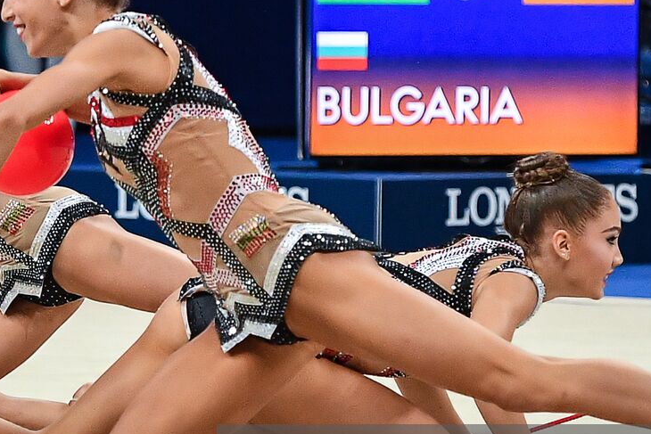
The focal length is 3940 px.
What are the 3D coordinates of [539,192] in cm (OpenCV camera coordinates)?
(43, -5, 791)

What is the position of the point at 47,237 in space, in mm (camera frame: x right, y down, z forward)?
(-598, 44, 8471)

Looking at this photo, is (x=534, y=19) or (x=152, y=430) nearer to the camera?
(x=152, y=430)

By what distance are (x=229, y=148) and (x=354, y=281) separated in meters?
0.44

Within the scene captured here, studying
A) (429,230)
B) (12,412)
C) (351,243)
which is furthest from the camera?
(429,230)

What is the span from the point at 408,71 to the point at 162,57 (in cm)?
910

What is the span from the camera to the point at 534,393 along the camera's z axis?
663cm

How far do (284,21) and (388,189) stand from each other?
1504cm

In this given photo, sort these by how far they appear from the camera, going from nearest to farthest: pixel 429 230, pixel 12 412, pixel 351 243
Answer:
pixel 351 243, pixel 12 412, pixel 429 230

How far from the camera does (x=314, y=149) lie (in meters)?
15.9

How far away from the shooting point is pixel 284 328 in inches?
266

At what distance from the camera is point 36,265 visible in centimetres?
849

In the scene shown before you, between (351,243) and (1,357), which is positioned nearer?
(351,243)

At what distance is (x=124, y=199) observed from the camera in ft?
55.9

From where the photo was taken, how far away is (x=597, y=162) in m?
17.5

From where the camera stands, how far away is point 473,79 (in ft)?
52.5

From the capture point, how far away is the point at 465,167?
643 inches

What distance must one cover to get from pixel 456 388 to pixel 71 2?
1.12 metres

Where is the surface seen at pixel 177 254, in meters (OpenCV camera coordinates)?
(-0.32, 0.08, 8.51)

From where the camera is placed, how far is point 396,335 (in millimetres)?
6573

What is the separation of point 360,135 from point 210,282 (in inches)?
352

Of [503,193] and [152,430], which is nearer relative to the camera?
[152,430]

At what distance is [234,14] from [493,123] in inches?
570
